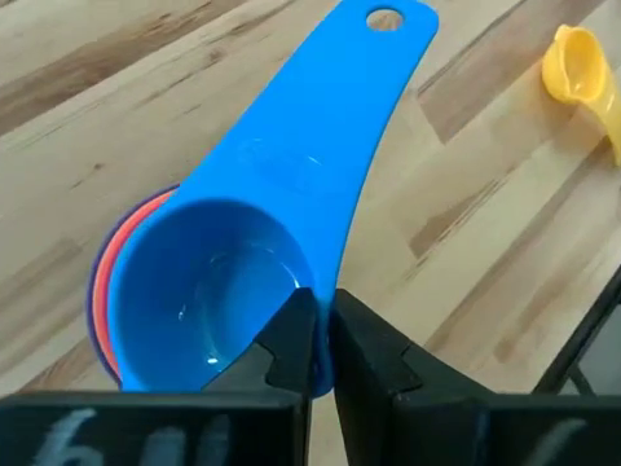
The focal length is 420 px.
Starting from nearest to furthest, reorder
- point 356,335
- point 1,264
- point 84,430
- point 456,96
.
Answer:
1. point 84,430
2. point 356,335
3. point 1,264
4. point 456,96

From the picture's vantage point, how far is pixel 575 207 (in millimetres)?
340

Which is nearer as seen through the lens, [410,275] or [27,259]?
[27,259]

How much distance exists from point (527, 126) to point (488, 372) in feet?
0.590

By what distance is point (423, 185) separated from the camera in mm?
270

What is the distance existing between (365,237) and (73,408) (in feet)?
0.723

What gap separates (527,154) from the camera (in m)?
0.317

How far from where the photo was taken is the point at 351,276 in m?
0.242

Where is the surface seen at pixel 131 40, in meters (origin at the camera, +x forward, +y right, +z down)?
(0.192, -0.084, -0.090)

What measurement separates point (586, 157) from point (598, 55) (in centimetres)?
7.7

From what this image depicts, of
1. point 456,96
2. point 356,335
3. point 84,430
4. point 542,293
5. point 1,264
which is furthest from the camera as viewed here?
point 542,293

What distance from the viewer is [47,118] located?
0.174 m

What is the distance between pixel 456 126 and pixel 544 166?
9.1cm

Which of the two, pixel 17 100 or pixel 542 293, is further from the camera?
pixel 542 293

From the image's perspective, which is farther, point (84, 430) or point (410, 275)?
point (410, 275)

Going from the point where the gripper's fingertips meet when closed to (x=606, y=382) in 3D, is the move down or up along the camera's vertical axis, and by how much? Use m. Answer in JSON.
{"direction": "down", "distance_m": 0.625}

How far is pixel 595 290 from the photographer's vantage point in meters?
0.349

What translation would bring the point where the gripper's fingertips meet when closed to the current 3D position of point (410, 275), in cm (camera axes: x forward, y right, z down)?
(15.2, 5.8, 0.6)

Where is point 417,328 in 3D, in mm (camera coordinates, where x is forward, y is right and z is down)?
(263, 65, 59)

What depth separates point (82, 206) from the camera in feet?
0.588

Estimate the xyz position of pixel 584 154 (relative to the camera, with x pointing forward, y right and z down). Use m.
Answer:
(0.349, 0.220, -0.063)

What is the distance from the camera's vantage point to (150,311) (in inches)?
4.55

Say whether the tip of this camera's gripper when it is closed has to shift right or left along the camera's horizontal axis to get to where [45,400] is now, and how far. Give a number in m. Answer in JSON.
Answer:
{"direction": "left", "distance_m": 0.026}

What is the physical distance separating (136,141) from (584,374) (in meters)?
2.107

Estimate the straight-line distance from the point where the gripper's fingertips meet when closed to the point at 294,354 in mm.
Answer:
40

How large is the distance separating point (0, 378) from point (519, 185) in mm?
329

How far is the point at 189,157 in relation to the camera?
202 millimetres
